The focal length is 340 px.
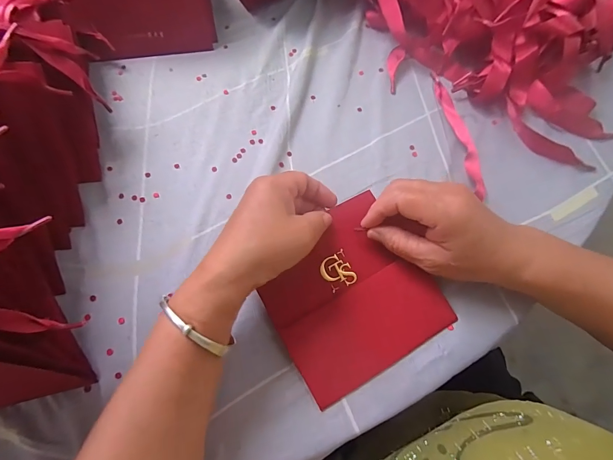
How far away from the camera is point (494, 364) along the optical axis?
1.701 ft

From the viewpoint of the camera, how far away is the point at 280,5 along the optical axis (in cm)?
42.6

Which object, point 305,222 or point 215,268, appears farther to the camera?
point 305,222

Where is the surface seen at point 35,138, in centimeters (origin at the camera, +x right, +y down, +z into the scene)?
(-22.0, -7.4, 27.2)

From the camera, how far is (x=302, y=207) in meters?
0.298

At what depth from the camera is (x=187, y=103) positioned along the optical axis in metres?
0.373

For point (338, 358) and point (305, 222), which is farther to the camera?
point (338, 358)

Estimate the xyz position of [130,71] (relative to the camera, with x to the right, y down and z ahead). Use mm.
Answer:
(-205, -185, 391)

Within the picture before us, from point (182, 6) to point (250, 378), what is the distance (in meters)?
0.398

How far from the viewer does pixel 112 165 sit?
344 mm

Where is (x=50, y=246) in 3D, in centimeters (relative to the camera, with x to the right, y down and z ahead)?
(-22.4, 1.5, 29.4)

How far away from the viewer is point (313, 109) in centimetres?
36.8

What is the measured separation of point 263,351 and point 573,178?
35.0 cm

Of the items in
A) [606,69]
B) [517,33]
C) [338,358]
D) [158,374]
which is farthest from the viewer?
[606,69]

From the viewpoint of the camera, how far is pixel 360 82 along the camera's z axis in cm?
38.1

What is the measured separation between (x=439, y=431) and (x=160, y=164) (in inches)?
13.86

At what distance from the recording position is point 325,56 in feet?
1.289

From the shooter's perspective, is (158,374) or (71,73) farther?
(71,73)

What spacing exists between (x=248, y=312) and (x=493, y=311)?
215 mm

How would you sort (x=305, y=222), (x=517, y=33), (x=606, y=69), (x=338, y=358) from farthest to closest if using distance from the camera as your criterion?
(x=606, y=69)
(x=517, y=33)
(x=338, y=358)
(x=305, y=222)

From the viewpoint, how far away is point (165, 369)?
0.666 feet

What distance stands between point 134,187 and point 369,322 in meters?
0.261

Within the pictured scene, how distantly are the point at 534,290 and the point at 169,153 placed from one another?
0.353 m
